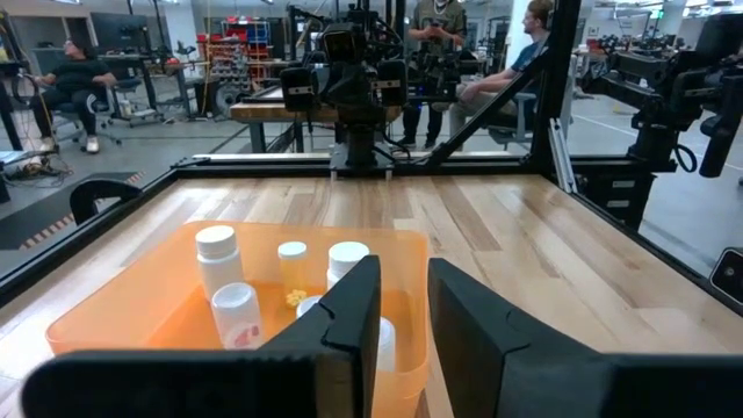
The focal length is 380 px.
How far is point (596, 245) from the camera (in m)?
0.499
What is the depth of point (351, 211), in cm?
60.7
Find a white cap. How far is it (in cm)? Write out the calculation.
Position in the image: (215, 237)
Endpoints: (216, 226), (216, 257)
Size in pixels = 257 - 226 = 31 px
Physical size ~ 3.0 cm
Distance = focal length * physical size / size in pixels = 380 * 3.0 / 31 = 36.8 cm
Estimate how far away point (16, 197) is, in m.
3.117
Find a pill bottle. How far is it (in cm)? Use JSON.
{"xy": [293, 250], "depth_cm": 35.8}
